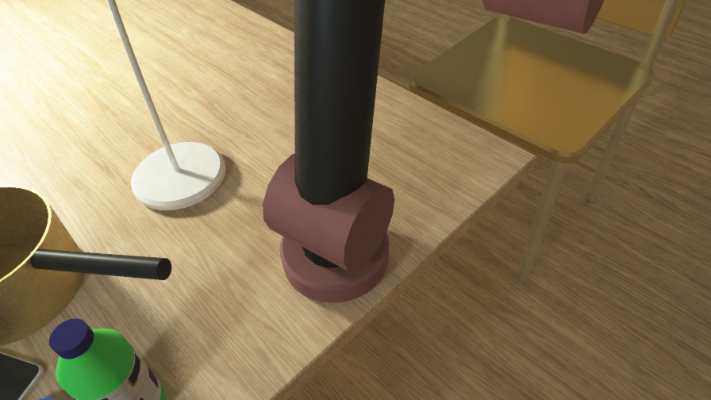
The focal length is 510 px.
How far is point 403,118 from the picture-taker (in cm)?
82.3

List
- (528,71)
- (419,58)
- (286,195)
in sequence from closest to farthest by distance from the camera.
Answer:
(286,195) → (528,71) → (419,58)

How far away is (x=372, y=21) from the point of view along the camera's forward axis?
0.419 m

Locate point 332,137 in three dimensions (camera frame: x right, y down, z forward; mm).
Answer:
(-21, -58, 471)

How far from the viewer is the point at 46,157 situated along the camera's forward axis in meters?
0.803

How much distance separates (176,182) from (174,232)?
8.0 centimetres

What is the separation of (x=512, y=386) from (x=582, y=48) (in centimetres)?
83.3

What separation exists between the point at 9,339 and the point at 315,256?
36.0 centimetres

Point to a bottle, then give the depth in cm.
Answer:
(101, 365), 43.0 cm

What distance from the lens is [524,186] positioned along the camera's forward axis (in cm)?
158.2

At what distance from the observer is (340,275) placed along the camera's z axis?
579mm

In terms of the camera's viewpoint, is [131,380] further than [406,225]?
No

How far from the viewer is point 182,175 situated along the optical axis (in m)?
0.733

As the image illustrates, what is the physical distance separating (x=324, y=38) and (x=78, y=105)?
26.21 inches

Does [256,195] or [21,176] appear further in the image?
[21,176]

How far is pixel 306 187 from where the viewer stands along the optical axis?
1.695 feet

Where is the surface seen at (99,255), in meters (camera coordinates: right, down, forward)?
(-0.263, 0.057, 0.521)

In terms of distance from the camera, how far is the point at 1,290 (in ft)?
1.737
